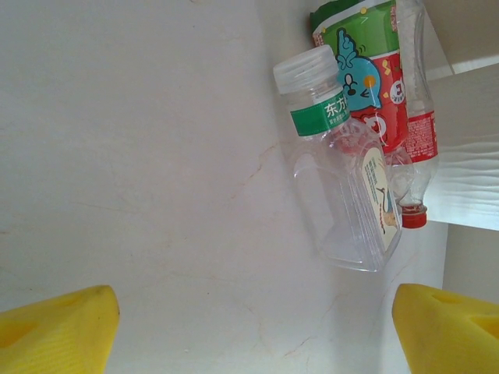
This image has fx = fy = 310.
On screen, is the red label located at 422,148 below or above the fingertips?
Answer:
above
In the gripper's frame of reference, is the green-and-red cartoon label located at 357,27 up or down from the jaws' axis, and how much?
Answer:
8.0 cm up
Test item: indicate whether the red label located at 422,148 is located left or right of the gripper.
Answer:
right
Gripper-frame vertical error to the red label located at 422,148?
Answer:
2.3 cm down
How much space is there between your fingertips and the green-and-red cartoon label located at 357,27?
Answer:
approximately 20.3 cm
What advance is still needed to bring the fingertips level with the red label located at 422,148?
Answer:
approximately 21.6 cm
